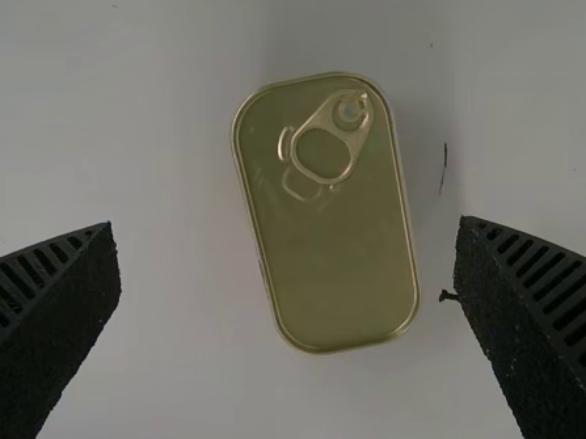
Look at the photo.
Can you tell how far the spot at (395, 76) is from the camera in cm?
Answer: 22.2 cm
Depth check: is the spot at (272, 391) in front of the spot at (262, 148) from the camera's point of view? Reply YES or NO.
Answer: NO
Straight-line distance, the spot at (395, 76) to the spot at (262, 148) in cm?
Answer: 7.8 cm
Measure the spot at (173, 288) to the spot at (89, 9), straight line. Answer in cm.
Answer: 12.5 cm
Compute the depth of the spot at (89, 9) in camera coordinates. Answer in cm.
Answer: 21.9 cm
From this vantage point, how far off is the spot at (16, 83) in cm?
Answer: 22.6 cm
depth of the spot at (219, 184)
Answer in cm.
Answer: 23.3 cm
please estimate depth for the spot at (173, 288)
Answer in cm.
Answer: 24.3 cm
